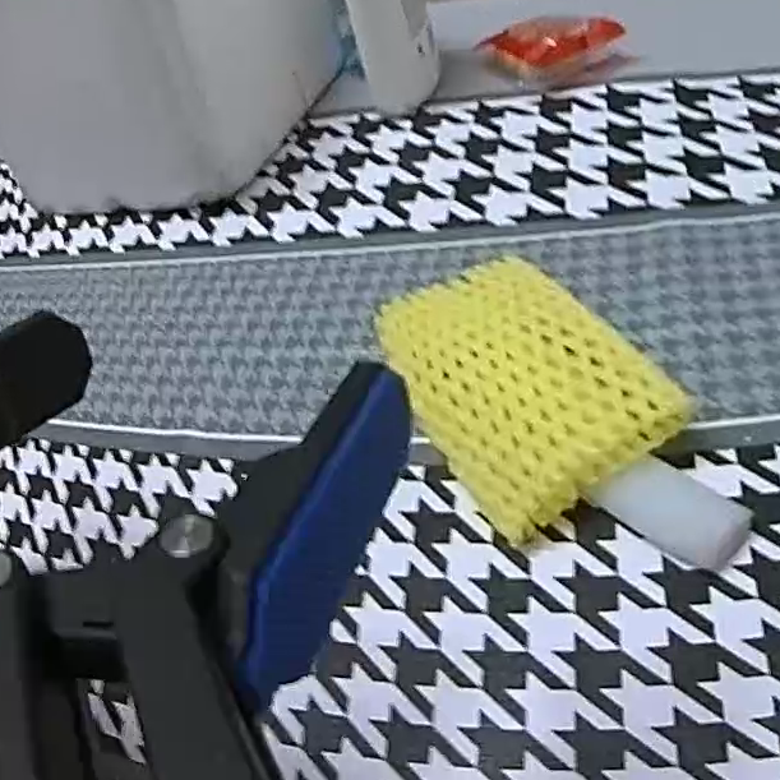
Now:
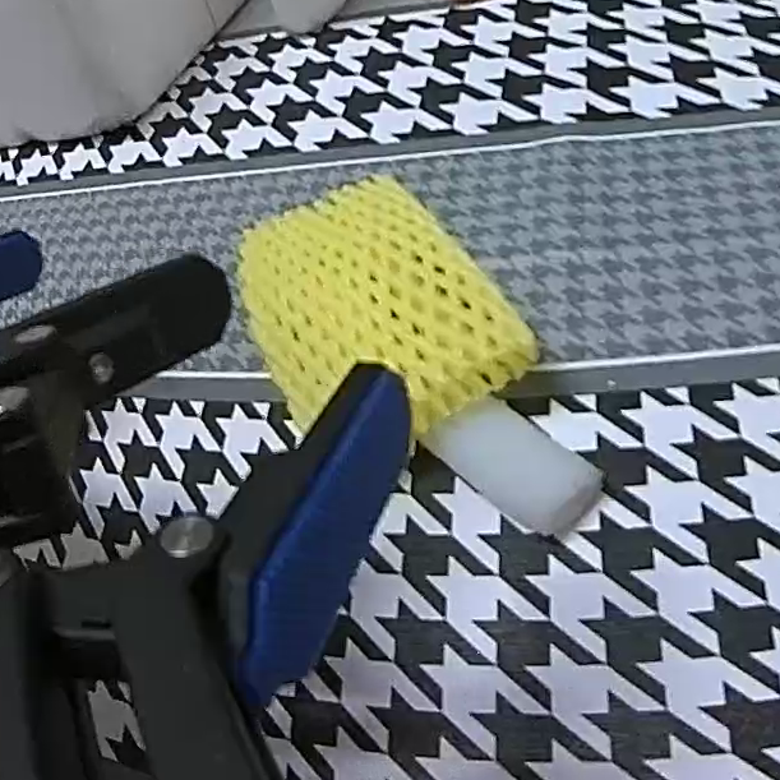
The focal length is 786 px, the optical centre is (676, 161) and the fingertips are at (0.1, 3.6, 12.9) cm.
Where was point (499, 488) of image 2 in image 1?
[658, 532]
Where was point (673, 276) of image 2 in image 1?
out of view
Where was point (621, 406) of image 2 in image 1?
[758, 457]
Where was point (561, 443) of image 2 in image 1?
[715, 491]
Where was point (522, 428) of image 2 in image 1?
[678, 479]
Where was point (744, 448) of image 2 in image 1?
out of view
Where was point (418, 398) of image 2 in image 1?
[587, 456]
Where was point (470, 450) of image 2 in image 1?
[631, 500]
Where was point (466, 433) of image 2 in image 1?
[628, 485]
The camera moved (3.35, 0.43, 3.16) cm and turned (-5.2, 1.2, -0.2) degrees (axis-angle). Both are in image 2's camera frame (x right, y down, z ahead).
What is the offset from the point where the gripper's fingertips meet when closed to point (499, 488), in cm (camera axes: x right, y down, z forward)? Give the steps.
In image 1: (658, 532)
Lens distortion: too large to triangulate
Estimated depth ~ 16.8 cm
Right of the camera ~ -4.1 cm
Down from the camera ~ 7.6 cm
Offset = (right, down, depth) - fingertips = (-4.1, 7.6, 16.8) - (0.1, 3.6, 12.9) = (-4.2, 4.0, 3.9) cm
Would closing now pinch that exact spot? no
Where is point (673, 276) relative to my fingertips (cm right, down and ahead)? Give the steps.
In image 1: out of view, so can't triangulate
Estimated depth ~ 23.1 cm
Right of the camera = (x - centre x) * depth / focal length = (673 - 676) * 23.1 / 786 = -0.1 cm
Down from the camera = (y - centre y) * depth / focal length = (276 - 161) * 23.1 / 786 = 3.4 cm
Offset = (right, down, depth) - fingertips = (-0.1, 3.4, 23.1) - (0.1, 3.6, 12.9) = (-0.2, -0.2, 10.2) cm
Would closing now pinch that exact spot? no
